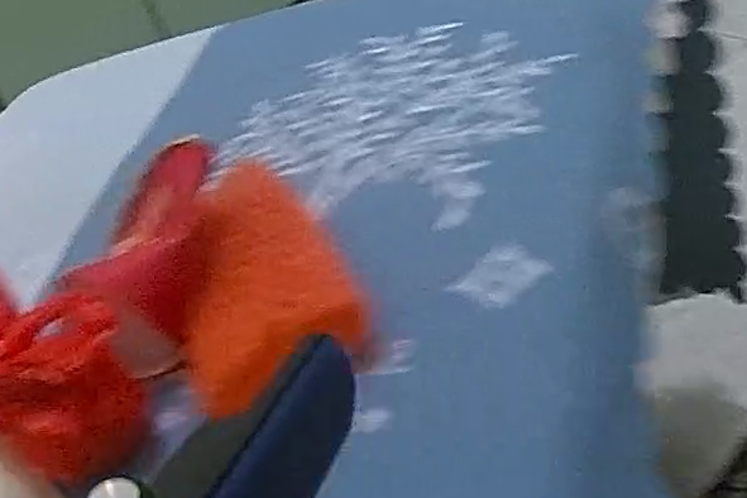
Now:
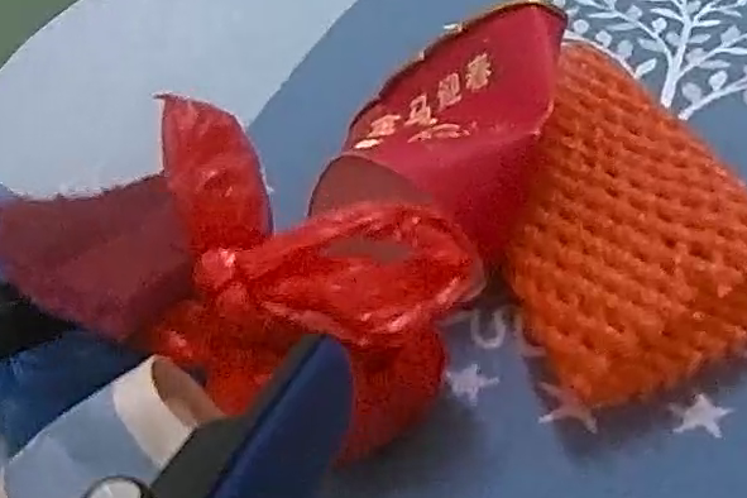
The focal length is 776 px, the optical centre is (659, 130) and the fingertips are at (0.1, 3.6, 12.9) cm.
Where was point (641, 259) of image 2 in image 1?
[250, 318]
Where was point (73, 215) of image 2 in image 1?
out of view
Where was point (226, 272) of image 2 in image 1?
out of view
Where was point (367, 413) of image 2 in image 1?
[92, 442]
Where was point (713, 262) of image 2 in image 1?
[291, 313]
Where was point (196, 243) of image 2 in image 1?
out of view
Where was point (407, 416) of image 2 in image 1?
[129, 446]
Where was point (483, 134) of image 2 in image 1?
[147, 246]
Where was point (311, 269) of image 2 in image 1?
[33, 348]
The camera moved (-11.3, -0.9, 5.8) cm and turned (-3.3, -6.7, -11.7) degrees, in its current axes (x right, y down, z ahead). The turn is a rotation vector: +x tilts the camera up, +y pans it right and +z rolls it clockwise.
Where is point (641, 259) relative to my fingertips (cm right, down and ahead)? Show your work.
Match in image 1: (250, 318)
Lens distortion: too large to triangulate
Depth ≈ 18.7 cm
Right of the camera = (x - centre x) × depth / focal length = (641 - 659) × 18.7 / 776 = -0.4 cm
Down from the camera = (y - centre y) × depth / focal length = (259 - 130) × 18.7 / 776 = 3.1 cm
Offset = (right, down, depth) - fingertips = (-0.4, 3.1, 18.7) - (0.1, 3.6, 12.9) = (-0.5, -0.5, 5.8) cm
Between the fingers? no
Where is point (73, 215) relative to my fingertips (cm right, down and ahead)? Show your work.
Match in image 1: out of view, so can't triangulate
Depth ≈ 15.9 cm
Right of the camera ≈ -15.3 cm
Down from the camera ≈ 2.2 cm
Offset = (right, down, depth) - fingertips = (-15.3, 2.2, 15.9) - (0.1, 3.6, 12.9) = (-15.4, -1.4, 3.0) cm
Between the fingers? no
